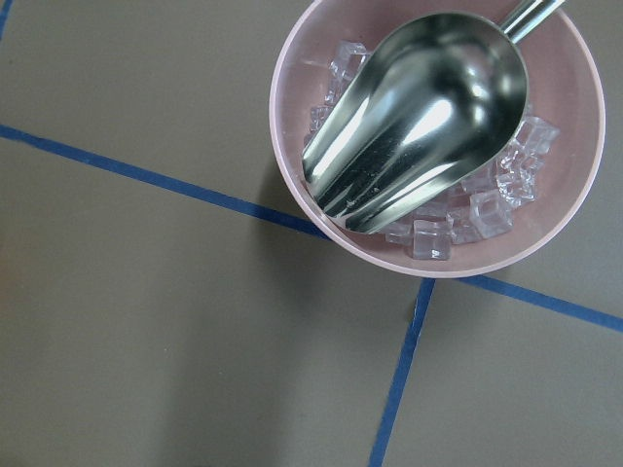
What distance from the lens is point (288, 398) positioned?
0.344 metres

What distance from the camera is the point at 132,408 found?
34.4cm

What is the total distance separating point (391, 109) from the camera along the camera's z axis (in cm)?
28.6

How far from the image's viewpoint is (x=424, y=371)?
345mm

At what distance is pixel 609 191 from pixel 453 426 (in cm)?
22.4

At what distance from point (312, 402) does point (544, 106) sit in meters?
0.272

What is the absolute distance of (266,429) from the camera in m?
0.342

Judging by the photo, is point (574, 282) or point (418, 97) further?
point (574, 282)

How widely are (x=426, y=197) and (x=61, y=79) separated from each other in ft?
1.018

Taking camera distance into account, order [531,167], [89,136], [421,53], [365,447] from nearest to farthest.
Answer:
1. [421,53]
2. [531,167]
3. [365,447]
4. [89,136]

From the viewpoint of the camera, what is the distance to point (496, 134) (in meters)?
0.271

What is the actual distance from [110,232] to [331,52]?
0.720 feet

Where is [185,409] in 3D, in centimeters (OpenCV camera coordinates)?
(-9.7, 13.6, 34.4)

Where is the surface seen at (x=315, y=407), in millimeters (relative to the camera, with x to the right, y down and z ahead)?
(2, 134, 344)

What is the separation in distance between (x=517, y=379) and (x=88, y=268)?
34.5 centimetres

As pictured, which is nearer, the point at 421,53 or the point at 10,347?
the point at 421,53

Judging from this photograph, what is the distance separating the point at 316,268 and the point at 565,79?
0.215 metres

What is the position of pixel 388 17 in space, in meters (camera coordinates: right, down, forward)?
(0.054, -0.151, 0.317)

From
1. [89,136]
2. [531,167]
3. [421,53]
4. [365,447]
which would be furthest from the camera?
[89,136]

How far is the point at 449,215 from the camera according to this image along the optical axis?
31.2cm

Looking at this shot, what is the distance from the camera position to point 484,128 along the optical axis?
0.899ft

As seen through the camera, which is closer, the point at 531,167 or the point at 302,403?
the point at 531,167

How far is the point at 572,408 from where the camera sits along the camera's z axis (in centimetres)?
34.2
